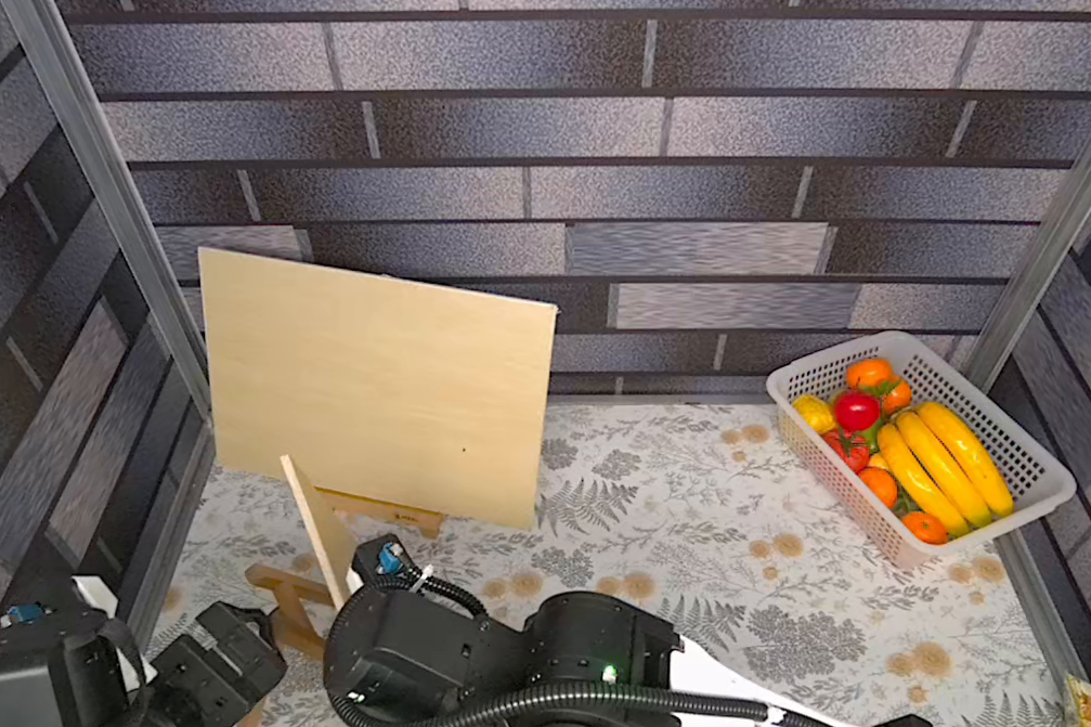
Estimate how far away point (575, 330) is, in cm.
118.9
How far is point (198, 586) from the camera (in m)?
1.024
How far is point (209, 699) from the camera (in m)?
0.497
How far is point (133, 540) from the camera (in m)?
1.056
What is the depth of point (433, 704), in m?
0.406
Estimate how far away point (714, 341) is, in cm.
120.7
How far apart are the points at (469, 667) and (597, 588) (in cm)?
63.2
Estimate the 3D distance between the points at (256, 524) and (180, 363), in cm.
29.0
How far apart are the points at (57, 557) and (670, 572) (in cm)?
73.4
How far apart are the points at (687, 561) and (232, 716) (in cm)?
67.6
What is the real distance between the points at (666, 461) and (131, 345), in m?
0.756
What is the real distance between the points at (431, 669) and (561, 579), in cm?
64.9
